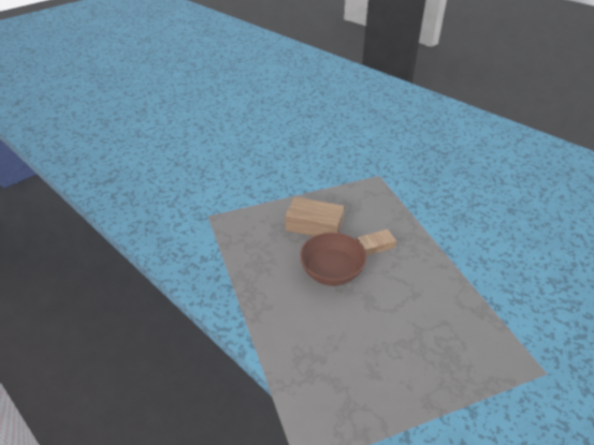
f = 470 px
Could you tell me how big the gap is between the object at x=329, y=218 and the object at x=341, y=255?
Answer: 0.011 m
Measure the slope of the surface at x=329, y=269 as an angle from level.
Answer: 0 deg
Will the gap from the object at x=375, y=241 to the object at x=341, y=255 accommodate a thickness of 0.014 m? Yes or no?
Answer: No
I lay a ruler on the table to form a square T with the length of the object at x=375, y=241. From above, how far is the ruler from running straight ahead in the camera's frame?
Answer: 20 deg
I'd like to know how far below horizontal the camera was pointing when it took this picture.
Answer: 42 deg
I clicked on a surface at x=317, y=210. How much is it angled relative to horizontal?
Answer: 0 deg
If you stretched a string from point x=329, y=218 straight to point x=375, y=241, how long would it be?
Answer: 0.085 m
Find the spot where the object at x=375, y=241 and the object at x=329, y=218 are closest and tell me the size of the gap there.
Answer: 0.033 m
